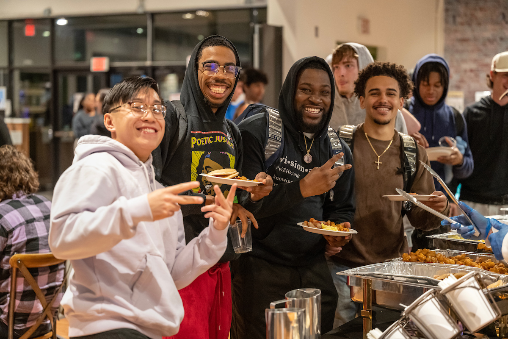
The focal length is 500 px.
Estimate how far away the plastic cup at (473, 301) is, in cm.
144.5
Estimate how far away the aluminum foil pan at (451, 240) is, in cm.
243.9
